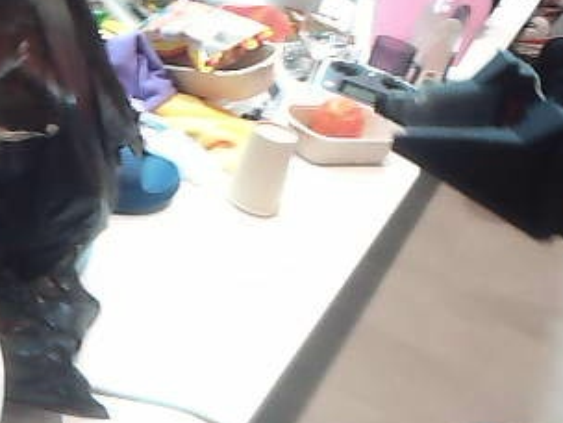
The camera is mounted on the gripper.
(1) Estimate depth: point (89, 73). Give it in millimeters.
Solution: 681 mm.
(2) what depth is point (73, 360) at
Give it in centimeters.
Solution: 61.2 cm.
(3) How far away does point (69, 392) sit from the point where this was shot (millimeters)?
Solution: 607 mm.
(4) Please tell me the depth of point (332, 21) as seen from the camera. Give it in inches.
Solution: 57.2 in.
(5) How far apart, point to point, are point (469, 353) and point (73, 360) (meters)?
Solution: 1.803 m.
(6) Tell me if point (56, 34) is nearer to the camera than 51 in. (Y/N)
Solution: Y.
